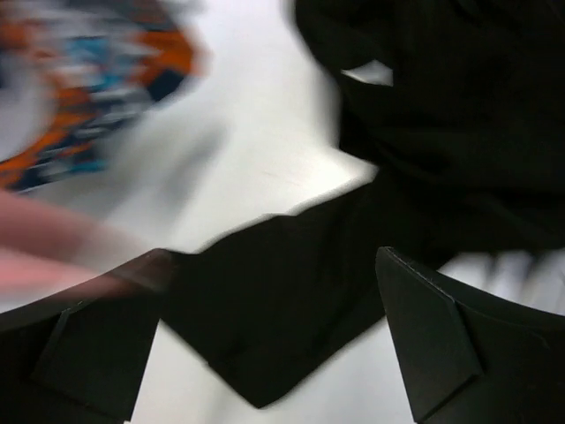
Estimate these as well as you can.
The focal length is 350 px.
Give the 3D distance separating the point at <448, 397> and the point at <269, 223>. -> About 238 mm
Checking: how far is the point at <152, 404> from my camera right now? -> About 298 mm
Along the viewing direction, how far away is the point at <484, 69>? -> About 285 mm
How much distance separates the camera from the point at <177, 34>? -> About 233 mm
How long would a straight line from the point at <152, 404> to the point at <177, 34> be? -> About 298 mm
